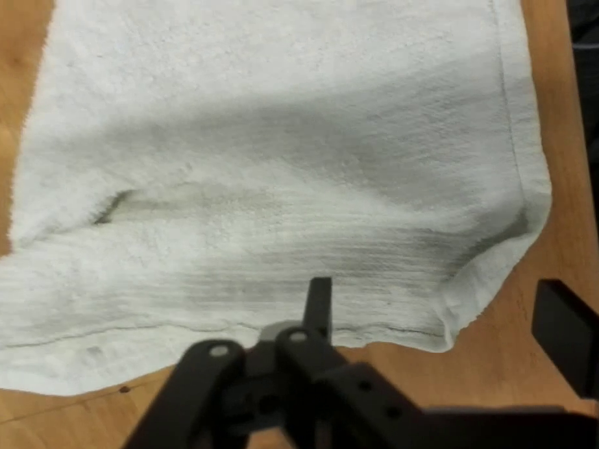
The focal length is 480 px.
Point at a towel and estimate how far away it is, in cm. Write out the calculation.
Location: (275, 143)
Opposite edges: (13, 197), (550, 197)
Size in pixels = 550 − 13 = 537 px
Physical size ≈ 27.3 cm
Depth = focal length × physical size ÷ size in pixels = 480 × 27.3 ÷ 537 = 24.4 cm
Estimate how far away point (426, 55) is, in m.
0.23
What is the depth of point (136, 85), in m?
0.23
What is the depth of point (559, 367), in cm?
14.5
